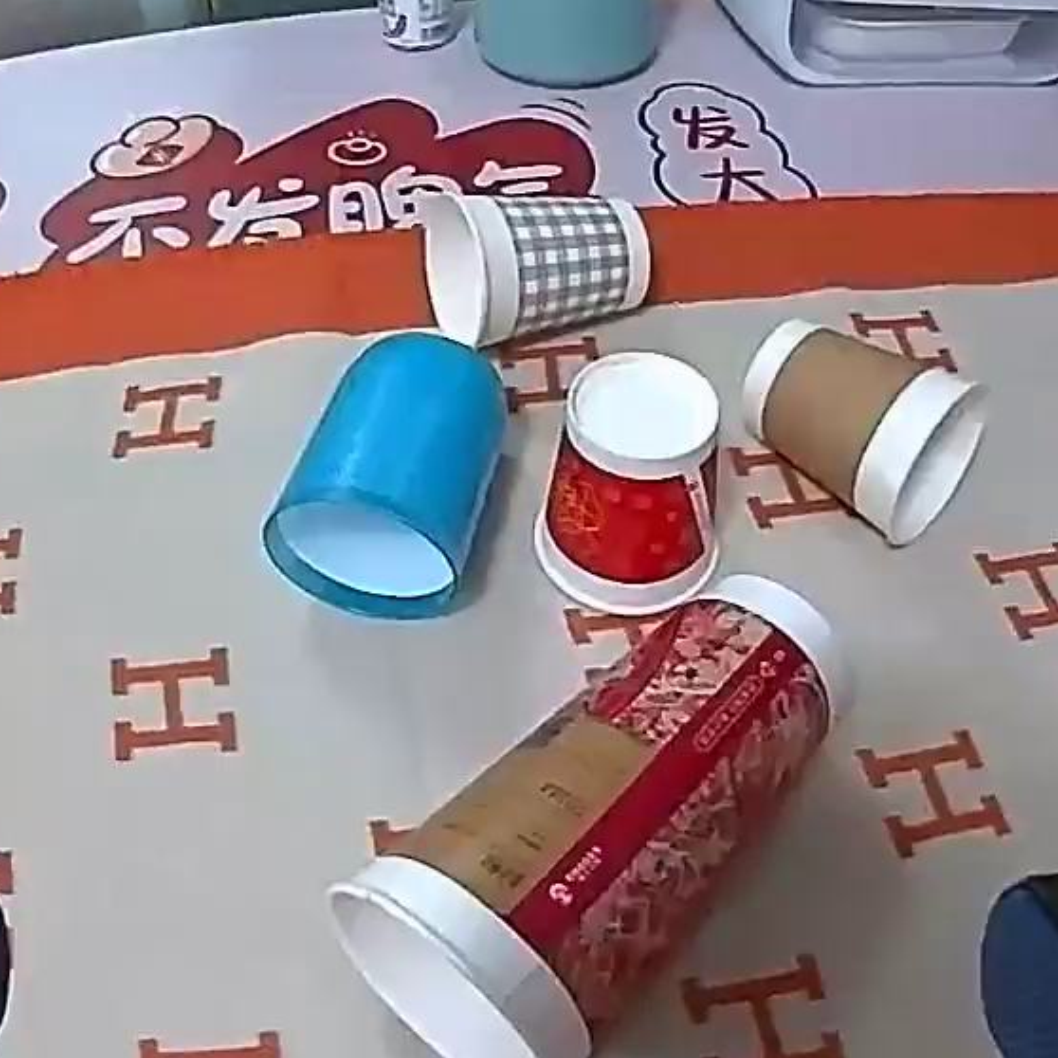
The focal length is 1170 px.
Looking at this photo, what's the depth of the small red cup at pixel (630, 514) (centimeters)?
42 centimeters
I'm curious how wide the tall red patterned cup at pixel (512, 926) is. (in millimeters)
75 millimeters
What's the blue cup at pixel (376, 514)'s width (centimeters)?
7 centimeters
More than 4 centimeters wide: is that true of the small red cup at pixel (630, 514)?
yes
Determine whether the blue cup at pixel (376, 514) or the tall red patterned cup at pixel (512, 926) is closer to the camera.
the tall red patterned cup
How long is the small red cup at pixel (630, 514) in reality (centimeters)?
10 centimeters
